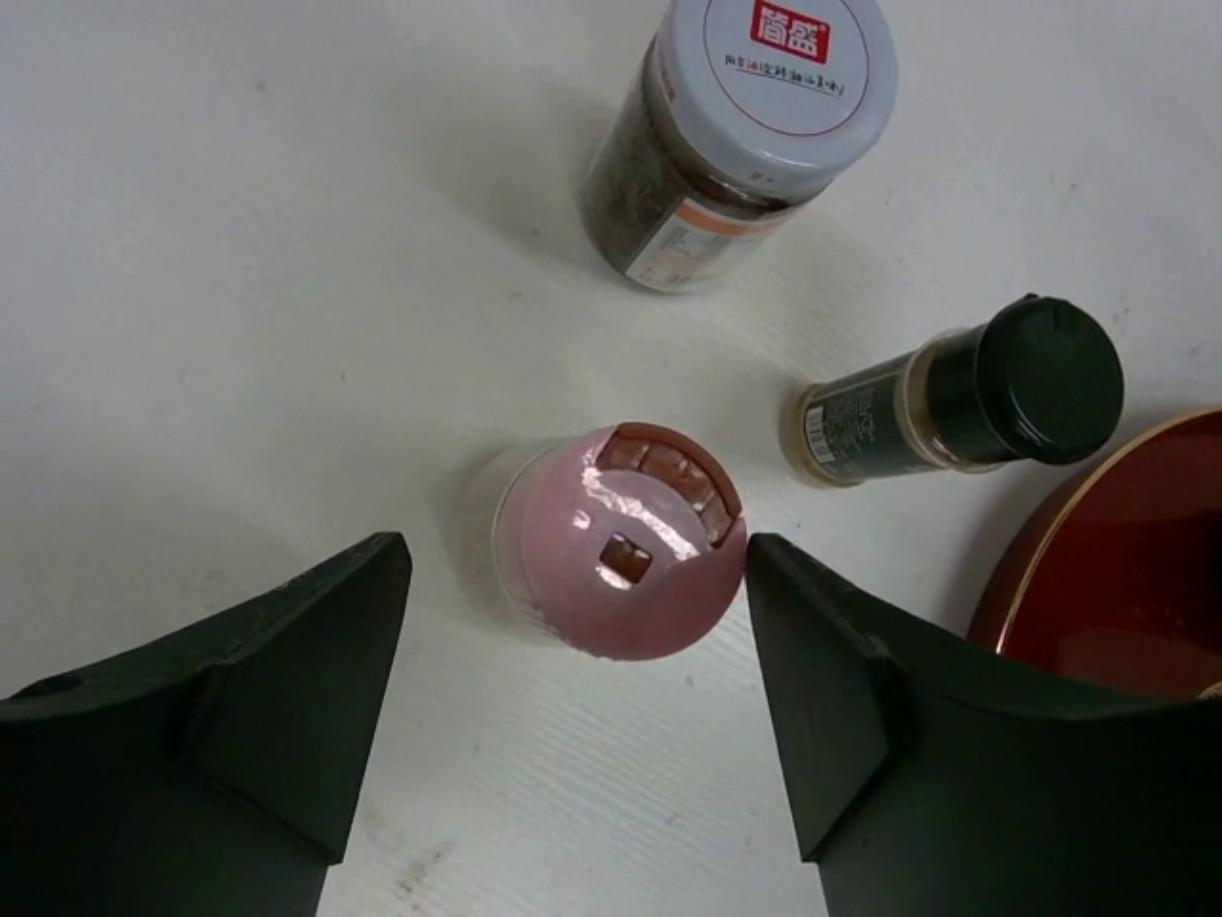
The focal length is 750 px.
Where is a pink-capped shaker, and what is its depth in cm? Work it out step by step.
Pixel: (615, 541)
Edge pixels: (582, 435), (629, 660)
Apparent span = sqrt((629 - 582)^2 + (660 - 435)^2) = 230 px
Actual span ≈ 4.4 cm
Depth = focal length * actual span / apparent span = 750 * 4.4 / 230 = 14.3 cm
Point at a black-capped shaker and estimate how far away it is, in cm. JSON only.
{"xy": [955, 402], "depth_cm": 18.5}
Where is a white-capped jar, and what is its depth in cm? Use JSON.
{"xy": [764, 115], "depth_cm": 17.4}
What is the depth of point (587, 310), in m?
0.258
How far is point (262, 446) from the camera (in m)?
0.228
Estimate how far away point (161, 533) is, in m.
0.219
